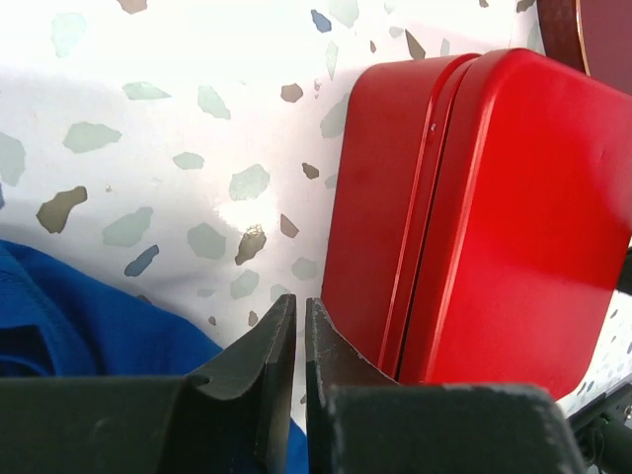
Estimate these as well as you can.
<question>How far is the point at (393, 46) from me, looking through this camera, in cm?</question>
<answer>18.2 centimeters</answer>
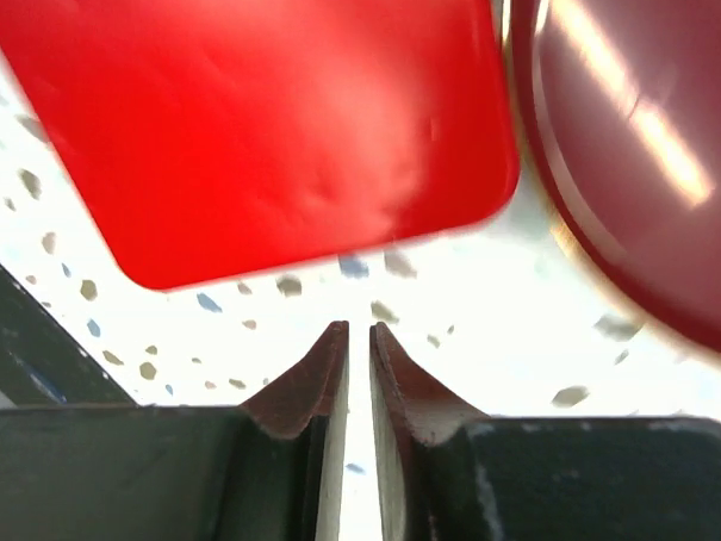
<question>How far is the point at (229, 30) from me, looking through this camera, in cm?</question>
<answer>15.7 centimeters</answer>
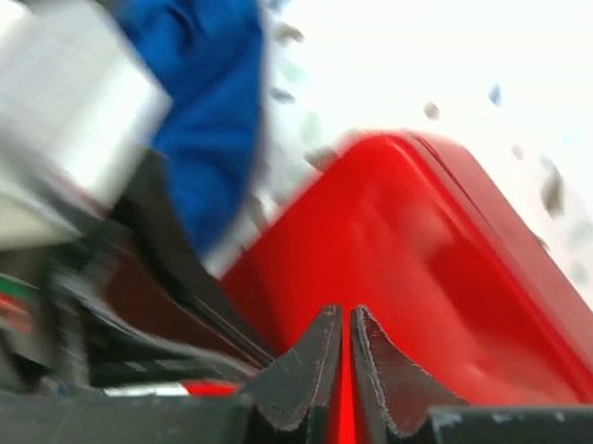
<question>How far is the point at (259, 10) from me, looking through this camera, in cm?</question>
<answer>29.8 centimeters</answer>
